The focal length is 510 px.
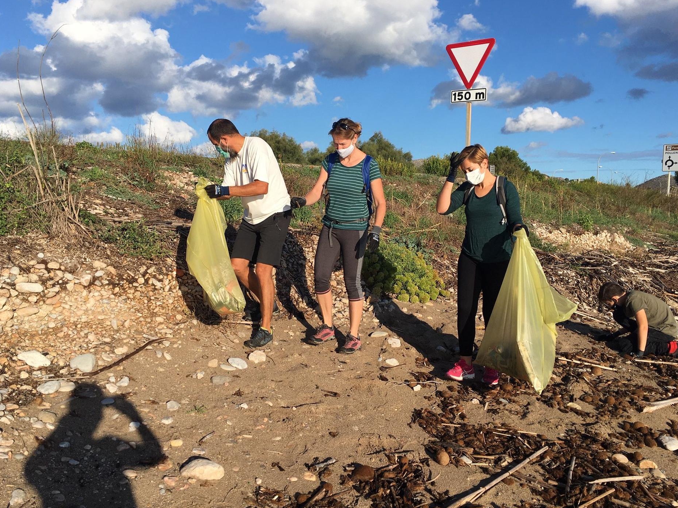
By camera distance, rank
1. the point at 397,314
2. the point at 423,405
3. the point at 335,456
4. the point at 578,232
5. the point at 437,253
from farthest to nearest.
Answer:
the point at 578,232 > the point at 437,253 > the point at 397,314 > the point at 423,405 > the point at 335,456

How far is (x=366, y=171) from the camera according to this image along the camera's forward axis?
411 cm

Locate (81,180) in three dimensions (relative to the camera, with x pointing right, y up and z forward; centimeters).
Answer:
(-281, 80, 561)

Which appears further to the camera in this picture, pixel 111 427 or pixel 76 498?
pixel 111 427

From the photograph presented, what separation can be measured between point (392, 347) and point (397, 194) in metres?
5.00

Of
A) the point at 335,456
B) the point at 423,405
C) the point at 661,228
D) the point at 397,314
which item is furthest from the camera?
the point at 661,228

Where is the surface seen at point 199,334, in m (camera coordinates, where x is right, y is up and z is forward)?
(-1.21, -0.70, 4.41)

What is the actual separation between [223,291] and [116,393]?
1.12 metres

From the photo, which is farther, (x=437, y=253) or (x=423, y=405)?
(x=437, y=253)

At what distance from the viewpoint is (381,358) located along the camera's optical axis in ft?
14.6

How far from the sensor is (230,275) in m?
4.21

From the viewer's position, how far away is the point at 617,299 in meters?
4.61

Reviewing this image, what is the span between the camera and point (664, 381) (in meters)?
4.20

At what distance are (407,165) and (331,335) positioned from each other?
9074 millimetres

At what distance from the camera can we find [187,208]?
5979mm

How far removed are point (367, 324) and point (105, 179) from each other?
341 centimetres

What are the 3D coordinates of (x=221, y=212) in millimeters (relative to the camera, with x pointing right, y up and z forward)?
(-1000, 352, 4343)

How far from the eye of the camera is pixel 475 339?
505 centimetres

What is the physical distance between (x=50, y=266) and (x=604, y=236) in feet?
30.3

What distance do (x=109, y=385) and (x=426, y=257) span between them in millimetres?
4423

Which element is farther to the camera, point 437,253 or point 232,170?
point 437,253

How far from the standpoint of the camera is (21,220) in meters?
4.48

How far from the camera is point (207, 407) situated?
3425mm
